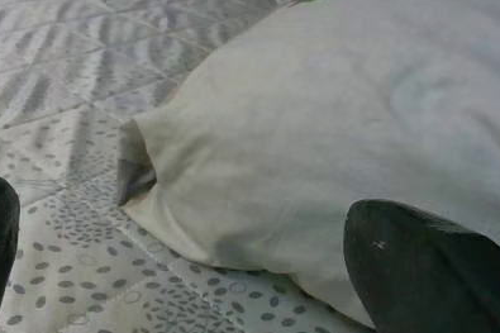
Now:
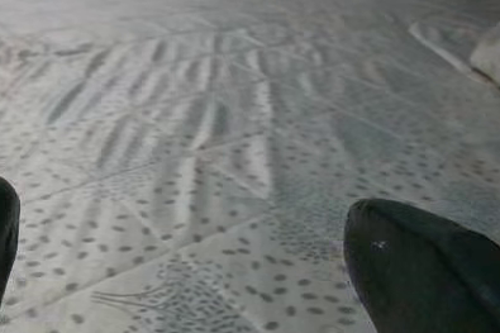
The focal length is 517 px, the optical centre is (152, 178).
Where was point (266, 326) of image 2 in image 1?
[8, 321]
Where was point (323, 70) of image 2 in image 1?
[166, 36]
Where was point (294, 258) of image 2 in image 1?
[63, 243]
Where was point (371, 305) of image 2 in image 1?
on the gripper
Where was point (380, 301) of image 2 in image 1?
on the gripper
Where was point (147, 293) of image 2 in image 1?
out of view
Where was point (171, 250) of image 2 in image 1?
out of view
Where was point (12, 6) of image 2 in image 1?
out of view
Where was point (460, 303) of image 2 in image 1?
on the gripper
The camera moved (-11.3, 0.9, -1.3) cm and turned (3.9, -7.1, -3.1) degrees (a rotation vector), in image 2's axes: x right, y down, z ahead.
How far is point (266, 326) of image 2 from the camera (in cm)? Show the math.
Same point in image 1: (8, 321)
Lens distortion: small
Without the rotation = (8, 321) rotated by (-3.9, 7.1, 3.1) degrees = (64, 349)
Disparity in x = 64 − 266 = -202 px
Pixels from centre = 64 − 152 = -88 px
Depth = (focal length × move right − pixels from centre × move ahead) / disparity = (517 × (-11.3) − (-88) × (-1.3)) / (-202) = (-5842.1 − 114.4) / (-202) = -5956.5 / (-202) = 29.5 cm
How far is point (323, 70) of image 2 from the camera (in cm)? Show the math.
Same point in image 1: (166, 36)
Lens distortion: small
Without the rotation = (166, 36) rotated by (-3.9, 7.1, 3.1) degrees = (237, 74)
Disparity in x = 237 − 323 = -86 px
Pixels from centre = 237 − 152 = 85 px
Depth = (focal length × move right − pixels from centre × move ahead) / disparity = (517 × (-11.3) − 85 × (-1.3)) / (-86) = (-5842.1 − (-110.5)) / (-86) = -5731.6 / (-86) = 66.6 cm
